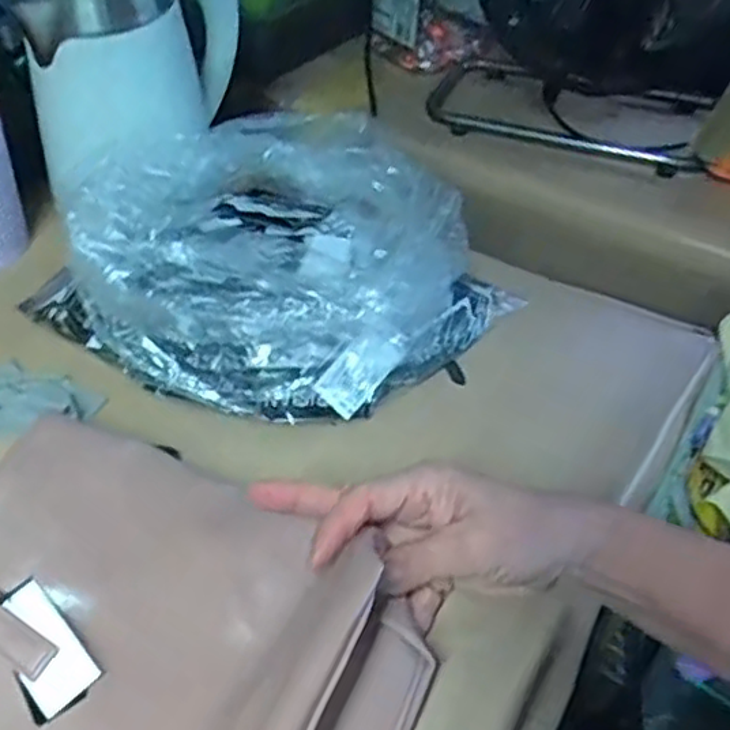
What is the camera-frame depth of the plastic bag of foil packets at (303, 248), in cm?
57.9
